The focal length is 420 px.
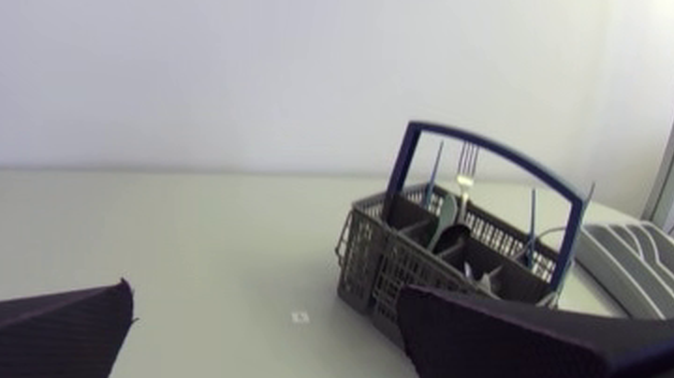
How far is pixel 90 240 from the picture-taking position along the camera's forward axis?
0.490 metres

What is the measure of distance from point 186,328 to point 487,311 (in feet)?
1.271

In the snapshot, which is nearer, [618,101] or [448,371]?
[448,371]

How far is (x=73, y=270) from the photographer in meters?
0.429

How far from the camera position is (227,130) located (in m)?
0.726

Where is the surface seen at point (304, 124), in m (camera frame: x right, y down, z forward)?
(-0.058, -0.117, 0.765)

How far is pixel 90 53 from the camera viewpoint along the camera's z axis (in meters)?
0.591

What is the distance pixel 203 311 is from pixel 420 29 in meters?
0.616

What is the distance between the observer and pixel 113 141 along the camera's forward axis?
670mm

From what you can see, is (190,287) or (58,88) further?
(58,88)

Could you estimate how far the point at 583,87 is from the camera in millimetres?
930

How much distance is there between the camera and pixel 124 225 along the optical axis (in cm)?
54.1

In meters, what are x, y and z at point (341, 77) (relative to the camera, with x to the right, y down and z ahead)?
(0.012, -0.199, 0.747)

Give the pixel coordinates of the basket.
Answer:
[454, 255]

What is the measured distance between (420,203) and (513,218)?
355 millimetres

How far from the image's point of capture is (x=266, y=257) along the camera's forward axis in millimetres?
541

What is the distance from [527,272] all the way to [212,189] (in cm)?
50.0
